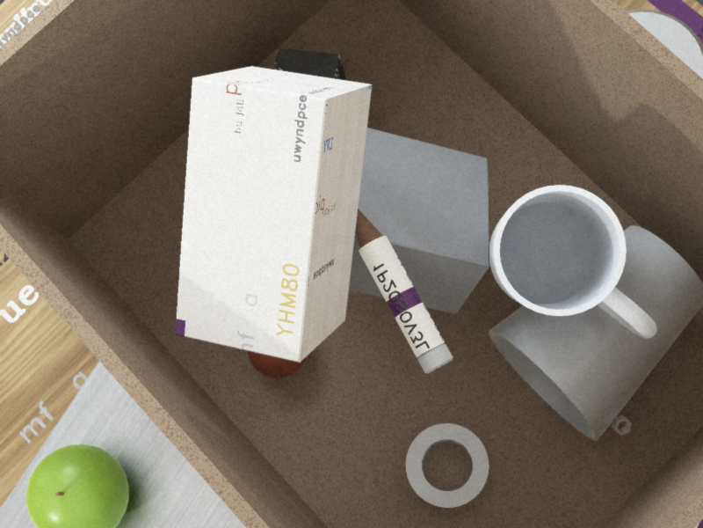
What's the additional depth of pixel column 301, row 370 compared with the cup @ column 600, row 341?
Roughly 100 millimetres.
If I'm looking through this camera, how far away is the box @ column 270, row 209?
Approximately 528 millimetres.
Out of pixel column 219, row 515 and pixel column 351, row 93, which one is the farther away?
That would be pixel column 219, row 515.
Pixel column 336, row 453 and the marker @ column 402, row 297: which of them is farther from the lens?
It would be pixel column 336, row 453.
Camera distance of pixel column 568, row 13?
Roughly 575 millimetres from the viewpoint.
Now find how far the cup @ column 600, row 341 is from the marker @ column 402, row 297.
Approximately 127 millimetres.
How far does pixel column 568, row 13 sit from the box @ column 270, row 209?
It comes to 189 millimetres.
